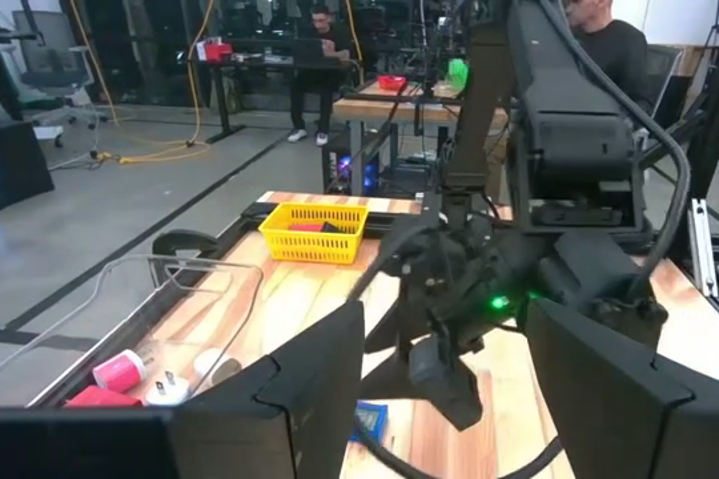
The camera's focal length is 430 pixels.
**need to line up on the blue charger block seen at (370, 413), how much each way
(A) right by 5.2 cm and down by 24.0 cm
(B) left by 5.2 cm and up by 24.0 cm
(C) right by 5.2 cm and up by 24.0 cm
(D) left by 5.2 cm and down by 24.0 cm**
(D) left by 5.2 cm and down by 24.0 cm

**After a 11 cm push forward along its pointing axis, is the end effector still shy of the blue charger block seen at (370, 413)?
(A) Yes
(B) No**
(A) Yes

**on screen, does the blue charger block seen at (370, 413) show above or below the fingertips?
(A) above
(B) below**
(B) below

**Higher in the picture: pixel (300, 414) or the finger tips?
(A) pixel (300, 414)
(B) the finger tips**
(B) the finger tips

